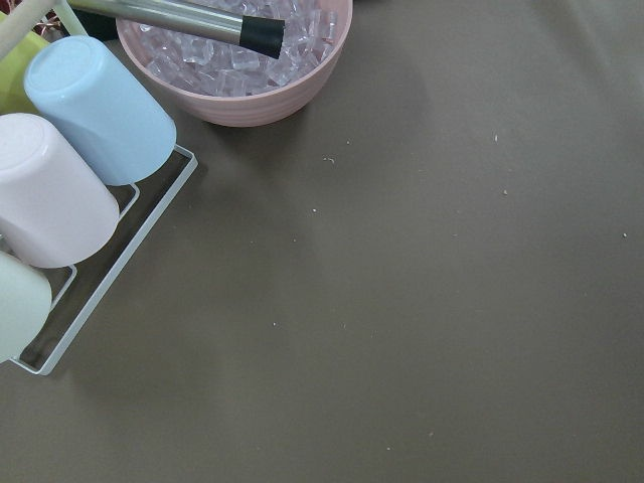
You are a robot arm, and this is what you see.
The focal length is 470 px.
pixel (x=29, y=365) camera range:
15 in.
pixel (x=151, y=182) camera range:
17 in.
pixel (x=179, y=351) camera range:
15 in.
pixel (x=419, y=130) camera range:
18 in.
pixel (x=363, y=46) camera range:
20 in.
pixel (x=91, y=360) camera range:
15 in.
